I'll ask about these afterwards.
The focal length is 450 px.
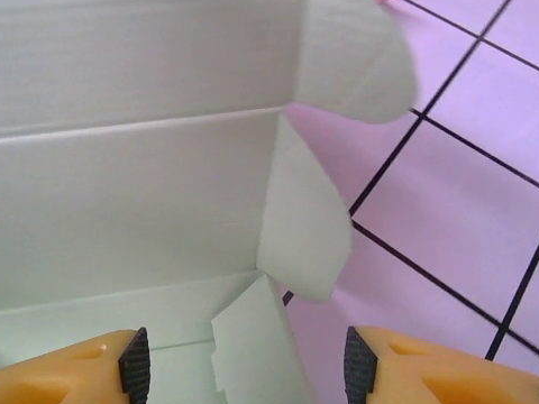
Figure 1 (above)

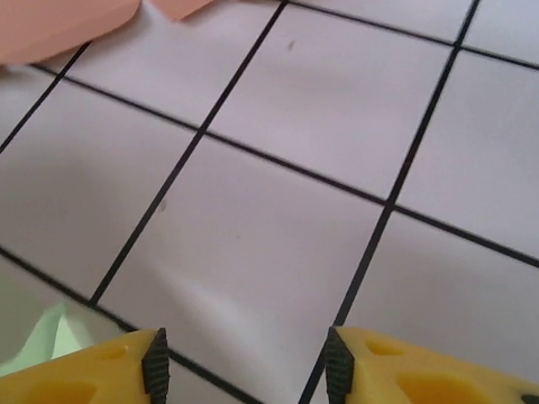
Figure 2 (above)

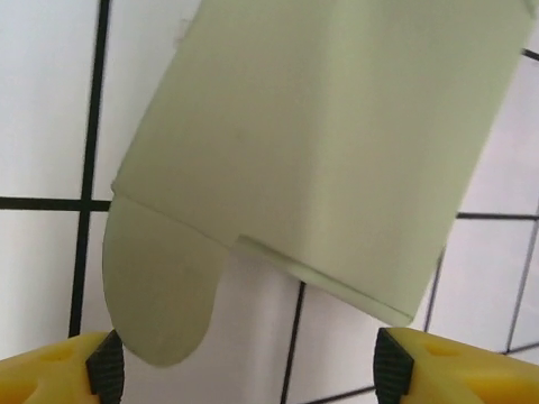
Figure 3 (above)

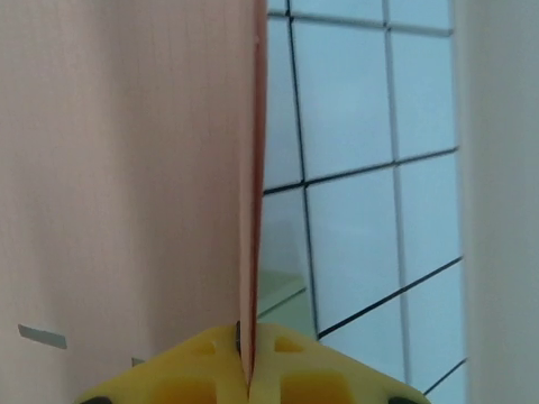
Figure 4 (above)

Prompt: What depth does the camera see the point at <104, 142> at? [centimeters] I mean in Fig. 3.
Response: Approximately 14.3 centimetres.

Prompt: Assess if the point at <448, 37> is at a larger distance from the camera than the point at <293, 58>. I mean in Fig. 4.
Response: yes

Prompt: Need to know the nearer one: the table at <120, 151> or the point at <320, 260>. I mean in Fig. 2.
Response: The point at <320, 260>, it seems.

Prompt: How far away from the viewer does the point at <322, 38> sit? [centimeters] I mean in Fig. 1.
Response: Close to 10.7 centimetres.

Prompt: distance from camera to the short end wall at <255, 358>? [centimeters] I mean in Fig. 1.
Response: Roughly 18.2 centimetres.

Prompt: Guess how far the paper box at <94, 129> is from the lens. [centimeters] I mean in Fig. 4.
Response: 15.0 centimetres from the camera.

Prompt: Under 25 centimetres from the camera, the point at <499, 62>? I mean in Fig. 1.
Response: no

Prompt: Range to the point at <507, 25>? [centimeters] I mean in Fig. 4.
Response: The camera is 38.9 centimetres from the point at <507, 25>.

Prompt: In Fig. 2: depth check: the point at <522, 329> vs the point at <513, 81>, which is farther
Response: The point at <513, 81> is more distant.

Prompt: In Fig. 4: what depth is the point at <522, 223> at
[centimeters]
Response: 41.2 centimetres or so.

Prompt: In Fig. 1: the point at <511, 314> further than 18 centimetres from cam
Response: yes

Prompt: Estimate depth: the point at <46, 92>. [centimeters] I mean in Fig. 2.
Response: That's 24.9 centimetres.

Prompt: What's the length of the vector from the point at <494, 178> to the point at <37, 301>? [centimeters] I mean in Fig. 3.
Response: Best guess: 25.7 centimetres.

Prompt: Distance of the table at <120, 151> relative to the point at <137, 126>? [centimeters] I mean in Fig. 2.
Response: Approximately 1.7 centimetres.

